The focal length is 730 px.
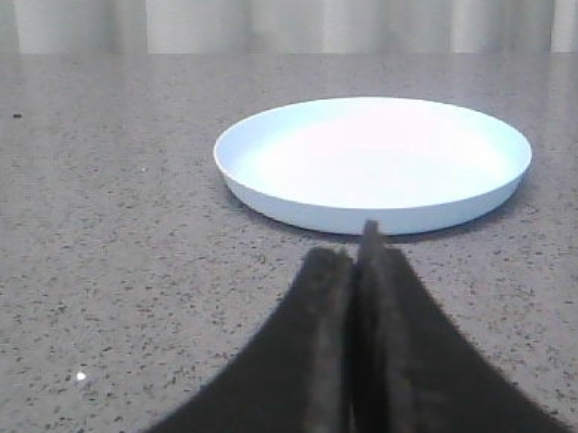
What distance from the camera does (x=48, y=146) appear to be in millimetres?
510

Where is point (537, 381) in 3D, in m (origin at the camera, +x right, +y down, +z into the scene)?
(0.088, 0.058, 0.262)

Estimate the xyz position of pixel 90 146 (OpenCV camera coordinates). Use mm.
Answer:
(-133, -48, 507)

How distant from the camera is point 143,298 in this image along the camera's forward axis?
0.326m

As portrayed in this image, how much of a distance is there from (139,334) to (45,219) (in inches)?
5.14

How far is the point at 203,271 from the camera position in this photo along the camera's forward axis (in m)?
0.344

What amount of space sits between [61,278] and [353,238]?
0.135m

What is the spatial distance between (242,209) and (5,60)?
18.35 inches

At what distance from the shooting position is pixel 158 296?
1.071 feet

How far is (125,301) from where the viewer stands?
1.067ft

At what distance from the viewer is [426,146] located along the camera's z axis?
474 mm

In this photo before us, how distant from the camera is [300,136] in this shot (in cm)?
48.9

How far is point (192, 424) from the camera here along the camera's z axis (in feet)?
0.236

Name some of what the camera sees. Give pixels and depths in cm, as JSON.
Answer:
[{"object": "plate", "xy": [373, 159], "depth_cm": 46.0}]

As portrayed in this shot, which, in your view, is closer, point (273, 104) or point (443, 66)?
point (273, 104)

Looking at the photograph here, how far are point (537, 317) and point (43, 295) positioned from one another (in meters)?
0.208

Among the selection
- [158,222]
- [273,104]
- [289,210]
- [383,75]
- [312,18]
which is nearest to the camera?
[289,210]

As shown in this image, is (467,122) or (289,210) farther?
(467,122)
